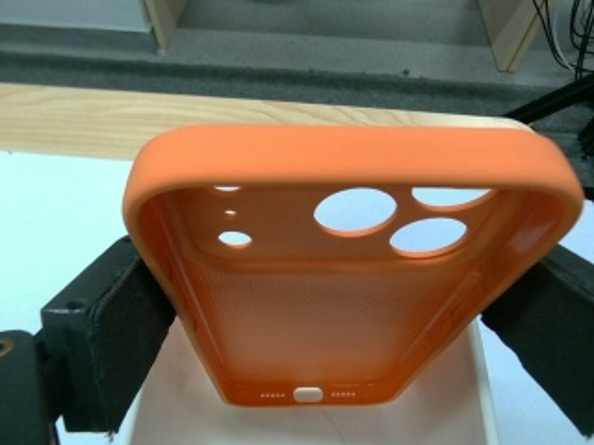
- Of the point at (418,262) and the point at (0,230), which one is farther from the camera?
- The point at (0,230) is the more distant one.
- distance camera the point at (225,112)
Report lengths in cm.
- That's 34 centimeters.
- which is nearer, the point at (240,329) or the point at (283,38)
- The point at (240,329) sits closer.
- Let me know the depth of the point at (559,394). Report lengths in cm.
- Somewhere near 7 centimeters.
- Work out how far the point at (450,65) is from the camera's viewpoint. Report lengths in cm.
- 134 centimeters.
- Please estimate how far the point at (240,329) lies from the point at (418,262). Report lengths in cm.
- approx 6 centimeters
